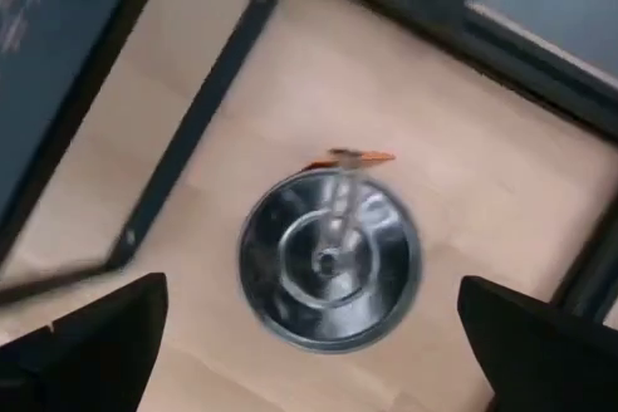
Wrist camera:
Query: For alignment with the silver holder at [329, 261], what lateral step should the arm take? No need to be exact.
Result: For the silver holder at [329, 261]: 10 millimetres right.
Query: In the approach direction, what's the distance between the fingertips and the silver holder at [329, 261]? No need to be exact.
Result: 57 millimetres ahead.
